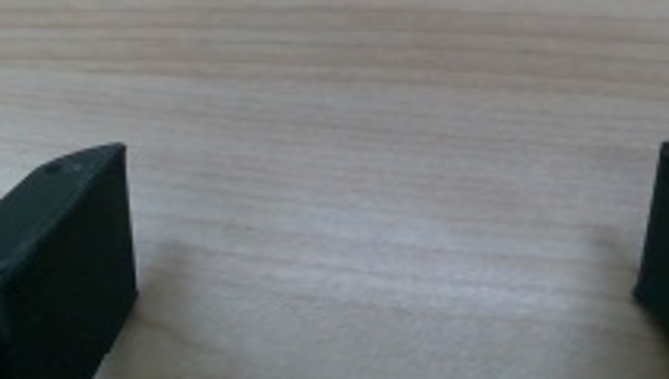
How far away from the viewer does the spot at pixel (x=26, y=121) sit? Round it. roughly 12 cm
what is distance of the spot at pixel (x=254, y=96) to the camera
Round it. roughly 12 cm
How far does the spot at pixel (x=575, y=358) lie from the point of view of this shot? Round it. roughly 10 cm
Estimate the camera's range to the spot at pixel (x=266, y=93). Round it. roughly 12 cm
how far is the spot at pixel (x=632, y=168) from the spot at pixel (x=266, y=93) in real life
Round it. roughly 6 cm
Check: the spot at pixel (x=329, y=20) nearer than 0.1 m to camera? no
